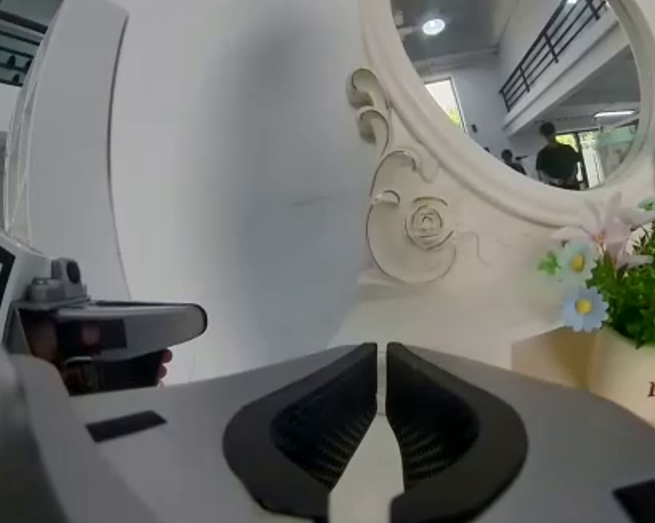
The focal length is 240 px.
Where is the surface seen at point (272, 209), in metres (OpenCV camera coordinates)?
(-0.095, -0.086, 0.410)

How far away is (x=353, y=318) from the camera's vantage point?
30.0 cm

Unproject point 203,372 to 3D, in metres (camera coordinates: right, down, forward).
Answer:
(-0.305, 0.269, 0.563)

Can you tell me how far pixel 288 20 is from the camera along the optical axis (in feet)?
1.068

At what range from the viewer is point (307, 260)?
1.318ft

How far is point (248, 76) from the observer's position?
0.375 meters

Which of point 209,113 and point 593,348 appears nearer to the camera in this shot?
point 593,348

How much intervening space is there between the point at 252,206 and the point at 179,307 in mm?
283

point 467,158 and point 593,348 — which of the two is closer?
point 593,348

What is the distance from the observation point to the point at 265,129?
0.386m

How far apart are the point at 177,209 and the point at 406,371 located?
1.813ft

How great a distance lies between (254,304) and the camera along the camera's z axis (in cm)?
46.0

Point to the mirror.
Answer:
[527, 50]

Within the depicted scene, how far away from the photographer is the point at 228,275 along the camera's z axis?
1.540 feet

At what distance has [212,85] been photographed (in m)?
0.406

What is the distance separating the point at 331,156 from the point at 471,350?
31.8 centimetres

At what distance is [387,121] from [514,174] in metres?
0.174

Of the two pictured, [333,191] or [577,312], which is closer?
[577,312]
